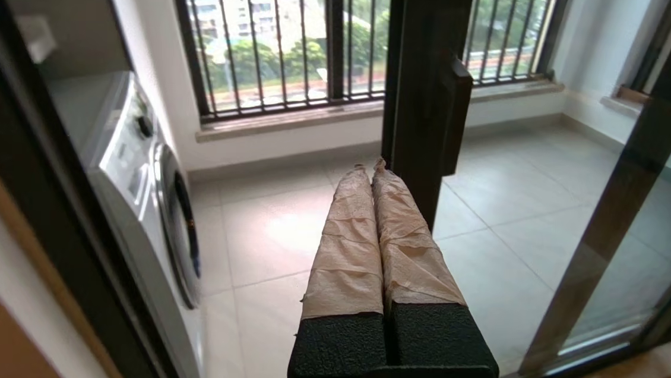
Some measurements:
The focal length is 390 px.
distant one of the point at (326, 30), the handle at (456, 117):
the point at (326, 30)
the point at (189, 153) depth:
1.97 m
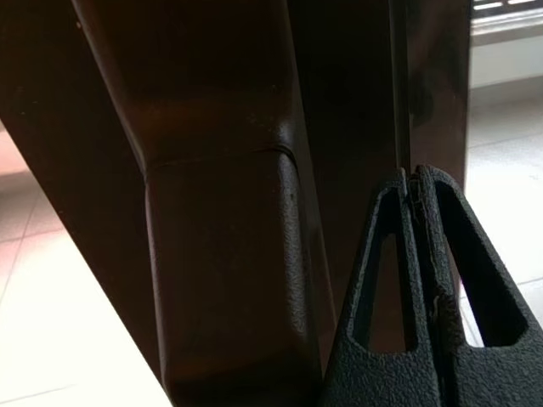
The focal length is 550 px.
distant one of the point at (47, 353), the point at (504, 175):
the point at (504, 175)
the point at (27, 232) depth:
1.65 m
